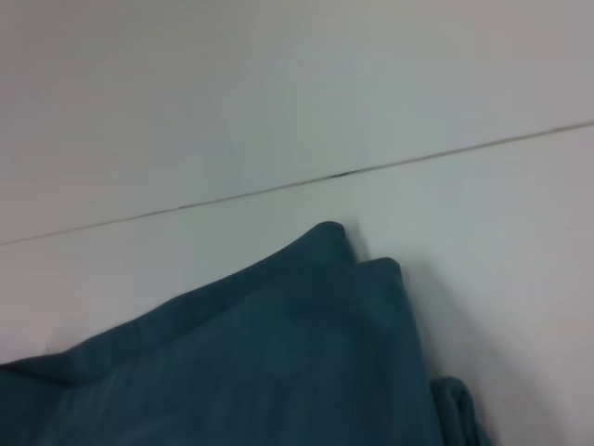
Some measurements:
What's the depth of the counter at pixel (x=501, y=231) in this frame?
262 millimeters.
Please tell me the depth of the shirt at pixel (x=278, y=362) as seen from the camera.
257 millimeters.
Which one is more in the foreground, the spot at pixel (x=237, y=384) or the spot at pixel (x=417, y=44)?
The spot at pixel (x=237, y=384).
Given the spot at pixel (x=55, y=216) and the spot at pixel (x=252, y=338), return the one closer to the camera.
The spot at pixel (x=252, y=338).
